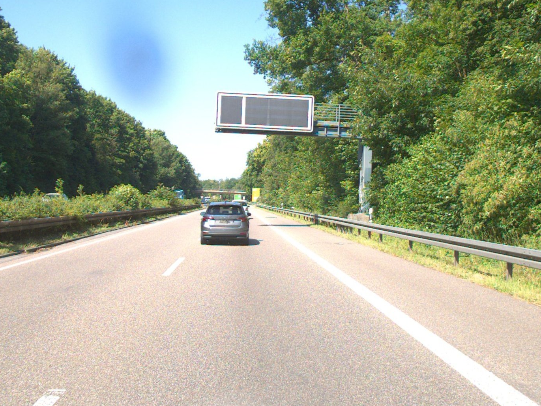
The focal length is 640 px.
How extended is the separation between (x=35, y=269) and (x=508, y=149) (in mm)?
12180

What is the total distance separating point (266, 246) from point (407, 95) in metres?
11.5

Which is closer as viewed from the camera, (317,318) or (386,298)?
(317,318)

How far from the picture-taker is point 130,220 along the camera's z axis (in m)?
39.2

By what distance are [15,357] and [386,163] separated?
2686 centimetres

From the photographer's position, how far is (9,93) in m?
61.6

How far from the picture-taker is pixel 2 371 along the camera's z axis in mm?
5575

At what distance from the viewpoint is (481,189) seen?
16609 mm

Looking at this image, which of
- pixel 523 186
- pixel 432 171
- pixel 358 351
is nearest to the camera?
pixel 358 351

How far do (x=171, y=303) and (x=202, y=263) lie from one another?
5.91 metres

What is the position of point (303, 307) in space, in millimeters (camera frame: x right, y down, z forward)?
(471, 1428, 9196)

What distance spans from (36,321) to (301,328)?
3.29 m

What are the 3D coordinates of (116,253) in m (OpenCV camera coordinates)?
(-4.34, 1.35, 17.83)

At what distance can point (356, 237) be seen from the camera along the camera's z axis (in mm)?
26236

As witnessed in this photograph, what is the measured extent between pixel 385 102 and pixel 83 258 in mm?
17980

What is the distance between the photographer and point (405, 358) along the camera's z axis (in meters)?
6.36

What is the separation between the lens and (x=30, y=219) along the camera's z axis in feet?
65.8

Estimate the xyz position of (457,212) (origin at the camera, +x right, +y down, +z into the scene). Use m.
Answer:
(5.80, 0.29, 19.95)

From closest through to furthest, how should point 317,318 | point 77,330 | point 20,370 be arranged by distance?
point 20,370 < point 77,330 < point 317,318

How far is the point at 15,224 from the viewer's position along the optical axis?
18862mm

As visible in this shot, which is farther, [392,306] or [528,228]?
[528,228]

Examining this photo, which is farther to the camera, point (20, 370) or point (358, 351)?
point (358, 351)

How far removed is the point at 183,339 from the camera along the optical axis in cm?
694
